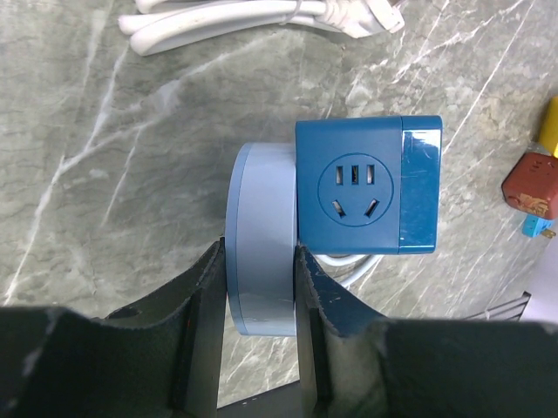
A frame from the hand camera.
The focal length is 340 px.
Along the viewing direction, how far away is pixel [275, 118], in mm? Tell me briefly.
223 millimeters, roughly.
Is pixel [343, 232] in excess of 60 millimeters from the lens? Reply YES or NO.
YES.
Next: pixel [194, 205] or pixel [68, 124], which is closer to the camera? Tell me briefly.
Pixel [68, 124], I think.
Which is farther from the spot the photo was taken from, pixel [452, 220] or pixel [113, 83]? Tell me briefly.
Pixel [452, 220], by depth.
